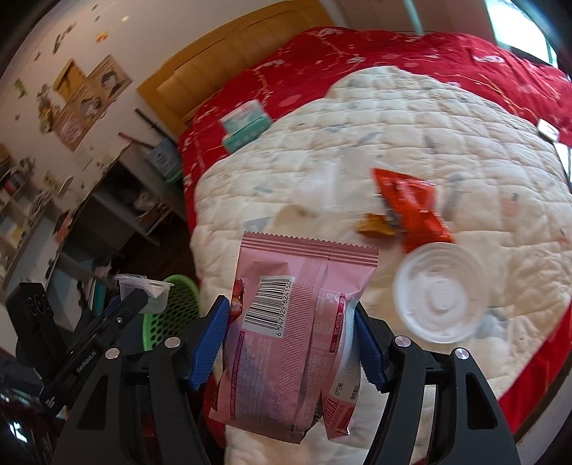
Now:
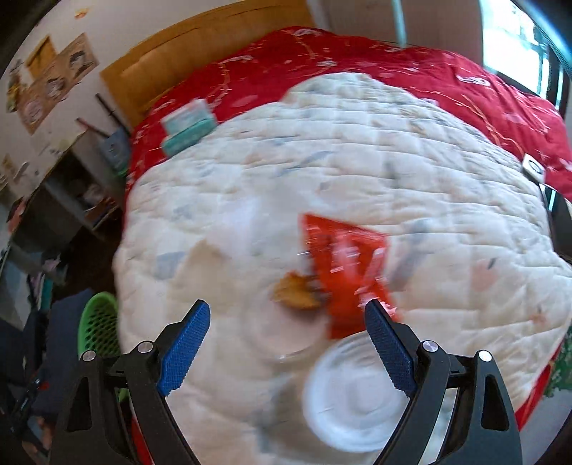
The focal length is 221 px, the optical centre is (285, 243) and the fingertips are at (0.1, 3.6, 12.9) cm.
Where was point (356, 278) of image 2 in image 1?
[418, 205]
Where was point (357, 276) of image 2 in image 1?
[418, 204]
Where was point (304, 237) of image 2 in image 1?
[375, 184]
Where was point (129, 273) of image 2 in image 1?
[213, 242]
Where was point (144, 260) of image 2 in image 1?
[230, 228]
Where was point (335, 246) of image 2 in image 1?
[399, 186]
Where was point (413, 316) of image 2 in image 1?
[462, 235]
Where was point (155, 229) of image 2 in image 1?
[235, 205]
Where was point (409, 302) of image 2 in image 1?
[457, 227]
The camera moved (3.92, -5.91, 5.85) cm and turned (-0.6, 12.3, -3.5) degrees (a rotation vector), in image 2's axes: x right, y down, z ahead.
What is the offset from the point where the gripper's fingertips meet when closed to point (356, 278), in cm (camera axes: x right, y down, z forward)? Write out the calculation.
Same point in image 1: (418, 205)
Lens distortion: too large to triangulate
Depth by eye ≈ 15.2 cm
Right of the camera ≈ 5.1 cm
Down from the camera ≈ 2.5 cm
Offset = (right, down, depth) - fingertips = (5.1, 2.5, 15.2) - (0.1, 3.6, 12.9) = (5.0, -1.1, 2.3) cm
Is that point where the fingertips would close? no
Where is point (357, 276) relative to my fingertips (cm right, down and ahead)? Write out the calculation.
Same point in image 1: (418, 204)
Lens distortion: too large to triangulate
Depth by eye ≈ 15.4 cm
Right of the camera ≈ 5.3 cm
Down from the camera ≈ 2.4 cm
Offset = (right, down, depth) - fingertips = (5.3, 2.4, 15.4) - (0.1, 3.6, 12.9) = (5.2, -1.2, 2.5) cm
Is that point where the fingertips would close? no
